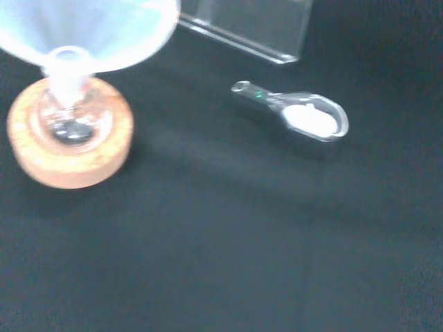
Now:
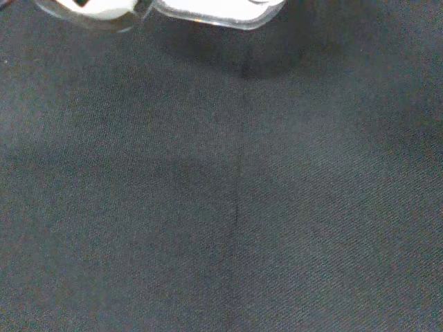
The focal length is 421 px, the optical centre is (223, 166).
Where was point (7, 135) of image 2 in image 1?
[226, 167]
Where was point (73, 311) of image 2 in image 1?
[254, 244]
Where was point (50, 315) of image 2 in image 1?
[246, 244]
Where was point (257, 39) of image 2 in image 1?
[327, 144]
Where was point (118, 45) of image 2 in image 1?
[269, 136]
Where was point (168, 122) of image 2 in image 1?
[290, 174]
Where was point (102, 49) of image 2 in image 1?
[263, 136]
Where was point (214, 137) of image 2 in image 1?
[308, 185]
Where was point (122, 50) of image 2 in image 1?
[271, 138]
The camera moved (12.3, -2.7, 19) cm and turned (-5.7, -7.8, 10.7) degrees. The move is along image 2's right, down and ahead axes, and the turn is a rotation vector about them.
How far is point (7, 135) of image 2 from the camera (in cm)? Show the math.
Same point in image 1: (226, 167)
Lens distortion: small
With the camera's turn undone = (226, 167) rotated by (5.7, 7.8, -10.7) degrees = (280, 119)
Disparity in x = 280 - 7 = 273 px
Pixels from centre = 280 - 223 = 57 px
Depth = (focal length * move right - pixels from centre * move ahead) / disparity = (421 * 12.3 - 57 * 19) / 273 = (5178.3 - 1083) / 273 = 4095.3 / 273 = 15.0 cm
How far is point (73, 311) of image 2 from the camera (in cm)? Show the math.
Same point in image 1: (254, 244)
Lens distortion: small
With the camera's turn undone = (254, 244) rotated by (5.7, 7.8, -10.7) degrees = (322, 190)
Disparity in x = 322 - 73 = 249 px
Pixels from centre = 322 - 223 = 99 px
Depth = (focal length * move right - pixels from centre * move ahead) / disparity = (421 * 12.3 - 99 * 19) / 249 = (5178.3 - 1881) / 249 = 3297.3 / 249 = 13.2 cm
